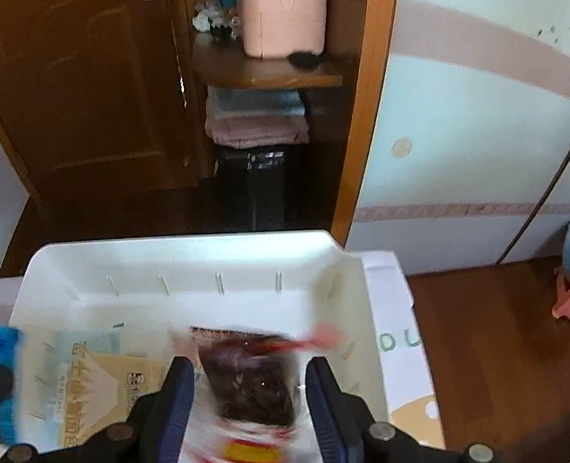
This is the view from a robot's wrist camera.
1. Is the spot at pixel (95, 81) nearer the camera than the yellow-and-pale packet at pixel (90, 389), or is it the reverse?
yellow-and-pale packet at pixel (90, 389)
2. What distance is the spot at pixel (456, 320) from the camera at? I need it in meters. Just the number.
1.069
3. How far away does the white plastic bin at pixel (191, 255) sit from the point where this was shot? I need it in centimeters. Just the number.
30.5
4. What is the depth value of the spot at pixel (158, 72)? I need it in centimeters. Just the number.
102.7
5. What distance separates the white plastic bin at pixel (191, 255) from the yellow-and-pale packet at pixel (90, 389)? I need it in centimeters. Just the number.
15.8
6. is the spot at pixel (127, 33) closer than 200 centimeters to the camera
yep
